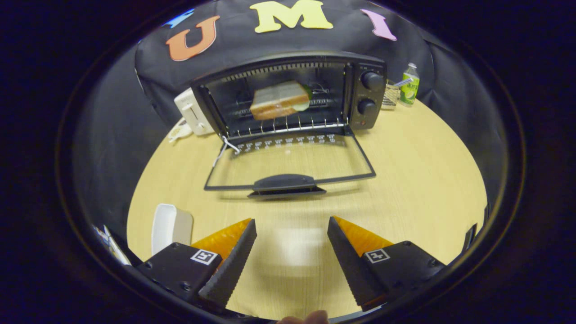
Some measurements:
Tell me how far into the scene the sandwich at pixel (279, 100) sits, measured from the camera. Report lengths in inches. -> 9.5 inches
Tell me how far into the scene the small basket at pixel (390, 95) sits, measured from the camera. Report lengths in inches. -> 12.1 inches
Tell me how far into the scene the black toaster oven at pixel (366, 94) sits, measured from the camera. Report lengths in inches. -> 7.7 inches
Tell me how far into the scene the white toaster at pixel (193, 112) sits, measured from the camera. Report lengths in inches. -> 11.2 inches
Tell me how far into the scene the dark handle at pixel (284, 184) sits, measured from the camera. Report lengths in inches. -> 7.3 inches
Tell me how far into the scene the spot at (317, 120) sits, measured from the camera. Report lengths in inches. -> 11.4 inches
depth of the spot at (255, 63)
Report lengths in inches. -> 6.1 inches
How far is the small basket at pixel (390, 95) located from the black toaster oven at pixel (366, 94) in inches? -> 8.8 inches
